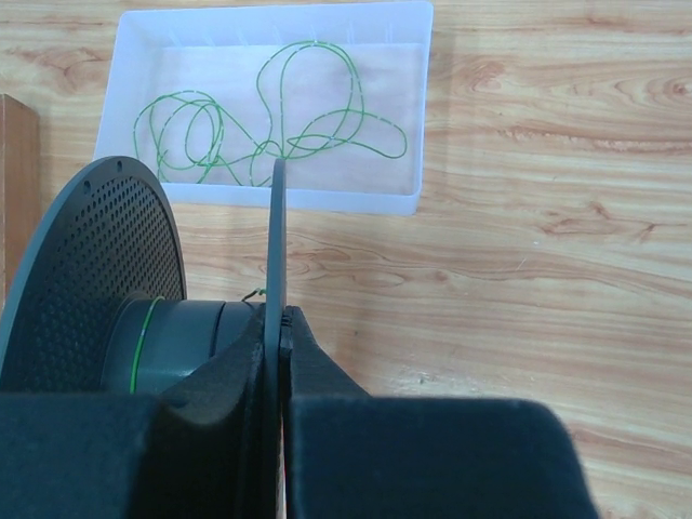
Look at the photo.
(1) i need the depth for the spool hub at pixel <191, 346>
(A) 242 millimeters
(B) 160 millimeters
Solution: B
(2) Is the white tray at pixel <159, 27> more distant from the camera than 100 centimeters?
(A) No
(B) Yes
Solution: A
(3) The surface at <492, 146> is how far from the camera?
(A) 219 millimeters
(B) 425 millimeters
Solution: B
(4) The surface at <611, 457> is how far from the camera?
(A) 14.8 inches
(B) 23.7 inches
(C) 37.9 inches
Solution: A
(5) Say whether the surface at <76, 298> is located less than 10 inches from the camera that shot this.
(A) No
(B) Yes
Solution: B
